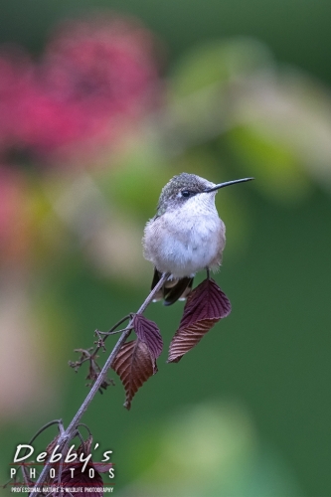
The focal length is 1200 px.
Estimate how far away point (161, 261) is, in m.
0.493
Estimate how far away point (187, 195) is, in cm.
52.5
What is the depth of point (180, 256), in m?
0.486
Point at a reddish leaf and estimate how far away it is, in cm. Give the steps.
Position in the image: (198, 317)
Edges: (170, 362), (218, 286)
Size in pixels = sqrt((218 - 170)**2 + (362 - 286)**2) = 90 px
True size ~ 3.2 cm
Distance = focal length * true size / size in pixels = 1200 * 3.2 / 90 = 42.7 cm
